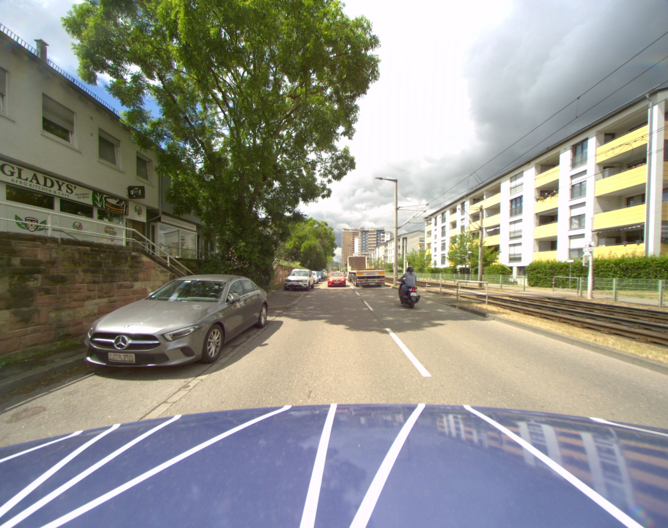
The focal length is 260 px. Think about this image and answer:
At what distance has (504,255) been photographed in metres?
33.1

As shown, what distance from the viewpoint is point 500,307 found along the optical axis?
10.8m

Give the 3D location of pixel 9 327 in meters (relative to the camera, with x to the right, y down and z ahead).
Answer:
(-4.71, 0.92, 3.72)

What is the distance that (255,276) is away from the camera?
1231cm

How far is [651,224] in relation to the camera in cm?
1779

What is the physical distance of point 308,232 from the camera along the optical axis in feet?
135

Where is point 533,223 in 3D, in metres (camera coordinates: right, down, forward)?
(21.53, -4.34, 28.34)

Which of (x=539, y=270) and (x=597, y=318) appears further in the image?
(x=539, y=270)

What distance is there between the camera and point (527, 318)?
329 inches

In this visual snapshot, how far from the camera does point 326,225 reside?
4518 cm

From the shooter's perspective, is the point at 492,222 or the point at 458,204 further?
the point at 458,204

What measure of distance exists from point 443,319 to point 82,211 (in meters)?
14.5

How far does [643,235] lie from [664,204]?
11.2ft

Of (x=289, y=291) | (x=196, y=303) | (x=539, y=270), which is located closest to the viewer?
(x=196, y=303)

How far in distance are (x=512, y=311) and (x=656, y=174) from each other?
60.0ft

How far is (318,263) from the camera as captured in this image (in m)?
43.7

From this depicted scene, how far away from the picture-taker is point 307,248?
129 ft

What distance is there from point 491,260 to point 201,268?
33135 millimetres

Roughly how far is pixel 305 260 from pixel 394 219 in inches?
1109

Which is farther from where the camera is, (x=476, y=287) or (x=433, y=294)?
(x=476, y=287)

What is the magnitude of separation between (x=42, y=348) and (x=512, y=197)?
3929cm

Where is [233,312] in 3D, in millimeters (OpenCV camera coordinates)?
(-2043, 979, 5214)

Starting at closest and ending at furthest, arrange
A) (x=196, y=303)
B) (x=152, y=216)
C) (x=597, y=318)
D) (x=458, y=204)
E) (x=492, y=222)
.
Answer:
(x=196, y=303), (x=597, y=318), (x=152, y=216), (x=492, y=222), (x=458, y=204)
